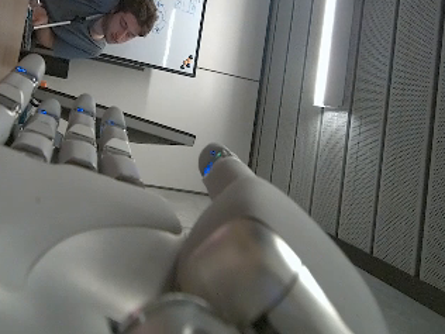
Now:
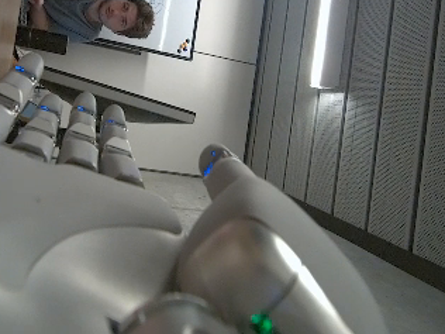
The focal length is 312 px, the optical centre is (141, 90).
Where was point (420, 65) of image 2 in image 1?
[424, 86]
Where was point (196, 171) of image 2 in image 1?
[197, 185]
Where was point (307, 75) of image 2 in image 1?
[311, 93]
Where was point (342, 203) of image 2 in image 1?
[347, 225]
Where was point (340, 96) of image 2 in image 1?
[343, 116]
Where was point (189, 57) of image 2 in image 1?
[192, 73]
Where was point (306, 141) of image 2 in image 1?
[309, 162]
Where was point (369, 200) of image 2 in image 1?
[374, 223]
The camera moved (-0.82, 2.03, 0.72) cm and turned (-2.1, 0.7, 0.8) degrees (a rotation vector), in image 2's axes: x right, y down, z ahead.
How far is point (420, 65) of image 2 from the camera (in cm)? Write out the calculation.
Same point in image 1: (424, 86)
Lens distortion: small
Corrected for the turn = (424, 86) rotated by (2.1, -0.7, -0.8) degrees = (417, 71)
Parallax in y = 71 - 65 = 6 px, too small to triangulate
Depth by eye ~ 136.5 cm
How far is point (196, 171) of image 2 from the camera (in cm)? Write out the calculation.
Same point in image 1: (197, 185)
Lens distortion: small, but non-square pixels can throw off triangulation
Depth by eye ~ 242.2 cm
